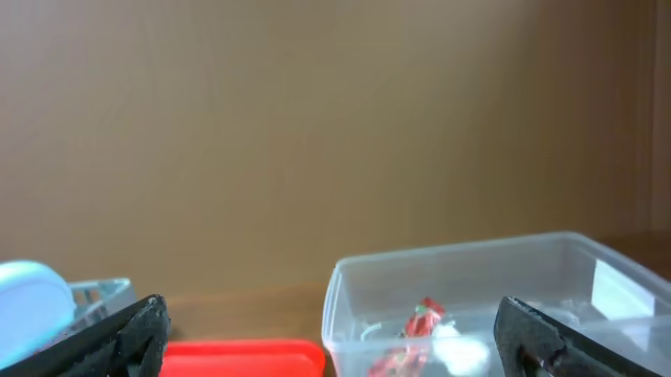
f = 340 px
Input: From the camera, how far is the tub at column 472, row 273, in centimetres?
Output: 44.4 centimetres.
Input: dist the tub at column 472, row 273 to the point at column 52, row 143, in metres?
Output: 0.754 metres.
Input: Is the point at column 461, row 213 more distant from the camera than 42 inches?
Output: No.
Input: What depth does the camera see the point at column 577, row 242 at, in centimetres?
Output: 41.2 centimetres.
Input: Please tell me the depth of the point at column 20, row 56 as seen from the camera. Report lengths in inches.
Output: 23.5 inches.
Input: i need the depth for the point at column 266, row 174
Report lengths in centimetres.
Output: 61.8 centimetres.
